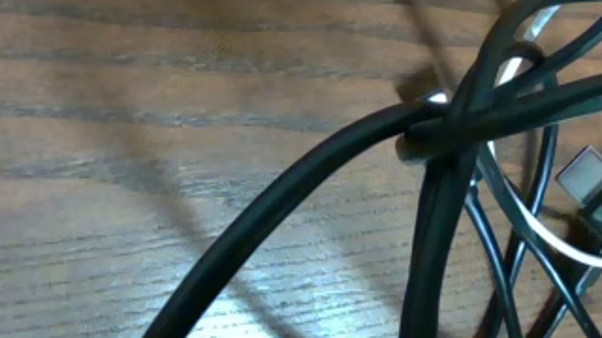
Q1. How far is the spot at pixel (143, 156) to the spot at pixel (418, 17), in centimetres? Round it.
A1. About 8 centimetres.

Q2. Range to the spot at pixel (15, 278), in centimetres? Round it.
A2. About 17 centimetres.

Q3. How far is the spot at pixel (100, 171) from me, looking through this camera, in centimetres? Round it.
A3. Roughly 16 centimetres.

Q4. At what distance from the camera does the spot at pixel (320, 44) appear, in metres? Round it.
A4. Looks like 0.17 metres.

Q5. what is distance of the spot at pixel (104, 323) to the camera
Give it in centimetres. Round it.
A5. It's roughly 17 centimetres from the lens.

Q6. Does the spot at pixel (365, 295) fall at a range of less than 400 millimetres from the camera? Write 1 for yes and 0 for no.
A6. 1

